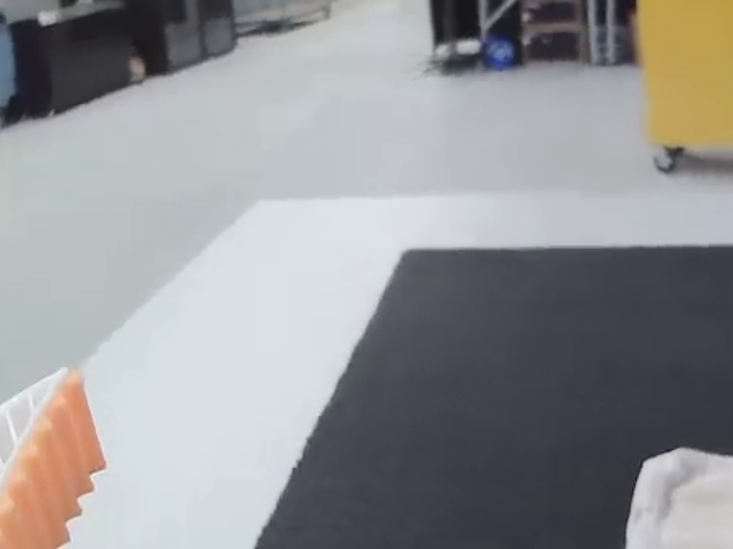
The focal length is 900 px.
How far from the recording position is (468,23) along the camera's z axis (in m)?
6.064

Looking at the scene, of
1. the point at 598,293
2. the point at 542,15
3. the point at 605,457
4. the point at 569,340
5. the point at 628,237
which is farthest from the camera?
the point at 542,15

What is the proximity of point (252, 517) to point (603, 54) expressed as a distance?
18.866 feet

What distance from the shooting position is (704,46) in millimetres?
3303

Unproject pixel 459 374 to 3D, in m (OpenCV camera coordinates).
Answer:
(0.067, 0.073, 0.651)

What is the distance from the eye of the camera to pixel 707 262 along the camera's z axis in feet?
2.602

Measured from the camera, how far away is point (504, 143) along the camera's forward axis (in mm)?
4130

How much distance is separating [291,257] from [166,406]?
311 mm

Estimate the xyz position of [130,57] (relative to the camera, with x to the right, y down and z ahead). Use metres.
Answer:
(-1.754, -1.572, 6.206)

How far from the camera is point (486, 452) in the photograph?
21.60 inches

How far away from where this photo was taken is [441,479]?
0.526 meters

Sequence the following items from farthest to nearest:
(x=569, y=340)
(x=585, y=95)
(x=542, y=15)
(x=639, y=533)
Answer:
(x=542, y=15)
(x=585, y=95)
(x=569, y=340)
(x=639, y=533)

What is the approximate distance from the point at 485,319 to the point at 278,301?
20.3 centimetres

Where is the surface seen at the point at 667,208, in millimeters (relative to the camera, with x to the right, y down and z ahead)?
(335, -73, 961)

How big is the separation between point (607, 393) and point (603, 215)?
40.4cm

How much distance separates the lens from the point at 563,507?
484mm

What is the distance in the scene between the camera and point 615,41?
5723 mm

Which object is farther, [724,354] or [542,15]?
[542,15]

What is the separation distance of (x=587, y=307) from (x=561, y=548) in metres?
0.318

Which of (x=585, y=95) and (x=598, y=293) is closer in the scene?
(x=598, y=293)

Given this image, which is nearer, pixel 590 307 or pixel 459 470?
pixel 459 470

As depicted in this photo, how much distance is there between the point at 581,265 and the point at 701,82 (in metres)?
2.904

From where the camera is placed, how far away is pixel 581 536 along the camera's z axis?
0.456 metres
